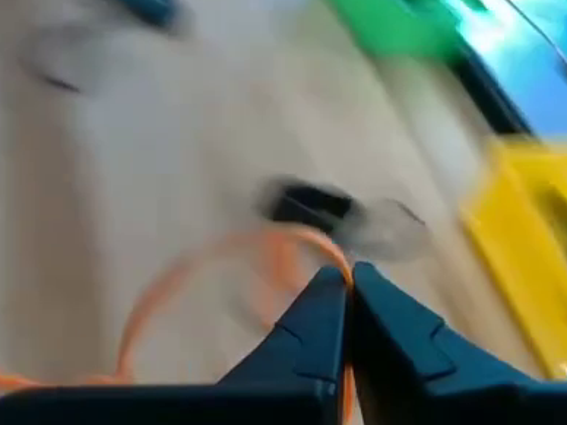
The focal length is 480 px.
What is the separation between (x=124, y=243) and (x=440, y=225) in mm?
196

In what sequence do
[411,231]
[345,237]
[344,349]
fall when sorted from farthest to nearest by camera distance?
[411,231], [345,237], [344,349]

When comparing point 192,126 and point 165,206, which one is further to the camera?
point 192,126

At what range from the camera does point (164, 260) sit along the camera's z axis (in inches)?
9.09

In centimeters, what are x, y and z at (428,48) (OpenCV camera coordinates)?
(12.8, -14.3, 40.8)

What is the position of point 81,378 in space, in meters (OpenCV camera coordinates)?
(-0.079, 0.065, 0.191)

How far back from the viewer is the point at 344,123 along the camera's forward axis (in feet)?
1.093

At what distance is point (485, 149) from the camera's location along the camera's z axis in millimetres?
376

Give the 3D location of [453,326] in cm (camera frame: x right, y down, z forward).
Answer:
(9.7, 6.5, 26.8)

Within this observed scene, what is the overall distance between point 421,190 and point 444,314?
0.296ft

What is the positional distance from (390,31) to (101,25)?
0.211 metres

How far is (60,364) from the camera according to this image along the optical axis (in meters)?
0.192

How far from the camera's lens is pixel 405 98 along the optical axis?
0.377 metres

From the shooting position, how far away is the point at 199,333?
0.713ft

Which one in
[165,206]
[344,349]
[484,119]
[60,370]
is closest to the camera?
[344,349]

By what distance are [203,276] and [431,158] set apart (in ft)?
0.654

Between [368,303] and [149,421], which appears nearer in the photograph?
[149,421]

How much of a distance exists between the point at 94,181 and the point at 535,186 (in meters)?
0.294

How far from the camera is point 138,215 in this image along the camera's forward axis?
23.9cm

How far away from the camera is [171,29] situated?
0.326 m

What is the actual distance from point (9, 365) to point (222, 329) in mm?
84

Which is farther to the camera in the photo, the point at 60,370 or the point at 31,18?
the point at 31,18

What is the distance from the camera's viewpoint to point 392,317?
7.6cm
